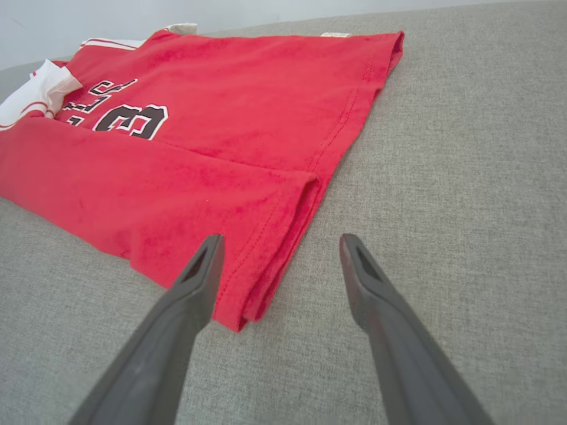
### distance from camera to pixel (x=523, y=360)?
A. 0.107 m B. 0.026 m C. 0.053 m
A.

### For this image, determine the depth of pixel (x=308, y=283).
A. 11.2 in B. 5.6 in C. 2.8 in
B.

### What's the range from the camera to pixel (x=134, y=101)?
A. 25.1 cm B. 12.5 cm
A.

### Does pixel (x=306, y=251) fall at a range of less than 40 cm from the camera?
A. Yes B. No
A.

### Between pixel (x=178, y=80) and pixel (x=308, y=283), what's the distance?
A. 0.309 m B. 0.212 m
B.

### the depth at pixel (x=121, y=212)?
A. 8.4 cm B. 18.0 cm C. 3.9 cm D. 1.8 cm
B.

